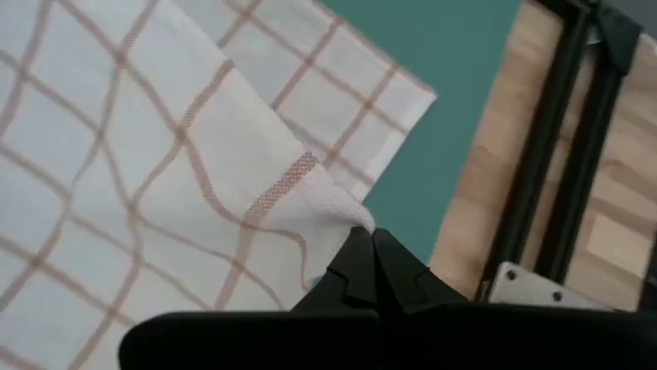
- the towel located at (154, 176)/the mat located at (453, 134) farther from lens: The mat.
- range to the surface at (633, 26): 14 inches.
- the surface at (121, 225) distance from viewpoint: 10 inches.
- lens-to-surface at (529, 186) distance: 12 inches.
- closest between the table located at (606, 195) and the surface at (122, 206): The surface at (122, 206).
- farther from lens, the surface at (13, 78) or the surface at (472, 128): The surface at (472, 128).
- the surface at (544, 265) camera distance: 13 inches.
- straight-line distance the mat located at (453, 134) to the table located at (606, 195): 7 inches.
